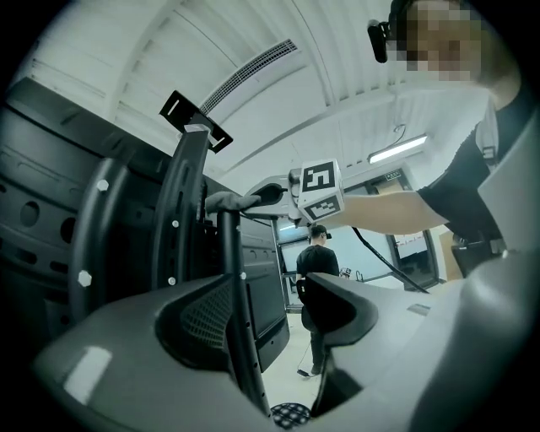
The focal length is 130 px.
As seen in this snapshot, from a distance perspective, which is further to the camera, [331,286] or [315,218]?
[315,218]

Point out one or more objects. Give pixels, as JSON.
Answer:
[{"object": "pole", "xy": [234, 312]}]

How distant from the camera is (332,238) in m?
2.825

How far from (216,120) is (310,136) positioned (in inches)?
52.06

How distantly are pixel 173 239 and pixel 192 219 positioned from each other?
0.053 metres

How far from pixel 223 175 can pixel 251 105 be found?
4.195 feet

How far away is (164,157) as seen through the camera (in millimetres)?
292

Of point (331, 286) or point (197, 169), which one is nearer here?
point (331, 286)

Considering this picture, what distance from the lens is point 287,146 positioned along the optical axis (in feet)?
5.914

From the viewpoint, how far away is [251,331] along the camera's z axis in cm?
18.7

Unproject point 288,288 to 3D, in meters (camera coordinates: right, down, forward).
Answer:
(0.505, 1.959, 3.038)

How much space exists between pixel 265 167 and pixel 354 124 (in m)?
1.616

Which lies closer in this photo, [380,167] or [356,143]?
[356,143]

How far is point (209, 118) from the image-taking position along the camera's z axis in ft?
1.083

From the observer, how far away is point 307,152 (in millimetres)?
1966

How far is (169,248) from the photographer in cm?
16.4

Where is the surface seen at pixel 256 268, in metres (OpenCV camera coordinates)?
(-0.038, 0.153, 0.340)

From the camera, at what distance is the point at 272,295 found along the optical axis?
1.639 ft
